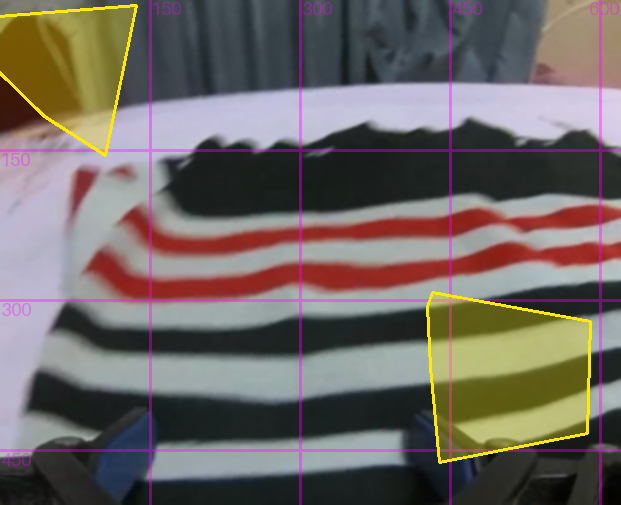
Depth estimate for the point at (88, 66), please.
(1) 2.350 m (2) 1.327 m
2
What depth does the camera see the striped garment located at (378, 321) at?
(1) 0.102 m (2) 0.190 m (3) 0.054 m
2
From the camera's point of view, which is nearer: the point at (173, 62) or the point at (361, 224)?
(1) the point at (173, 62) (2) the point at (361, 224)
2
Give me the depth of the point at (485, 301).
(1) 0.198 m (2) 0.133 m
1
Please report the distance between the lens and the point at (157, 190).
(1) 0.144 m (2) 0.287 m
2
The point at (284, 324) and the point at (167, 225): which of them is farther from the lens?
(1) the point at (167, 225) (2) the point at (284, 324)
1
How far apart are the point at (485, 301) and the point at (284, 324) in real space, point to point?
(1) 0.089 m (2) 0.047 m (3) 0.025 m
1
